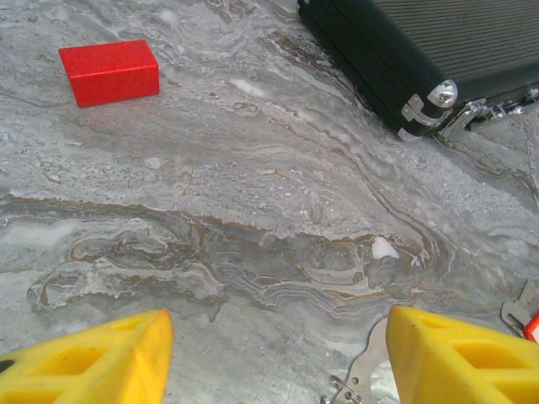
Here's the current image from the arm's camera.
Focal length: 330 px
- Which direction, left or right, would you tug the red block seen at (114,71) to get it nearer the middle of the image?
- Right
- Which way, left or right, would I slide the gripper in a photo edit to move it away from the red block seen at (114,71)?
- Right
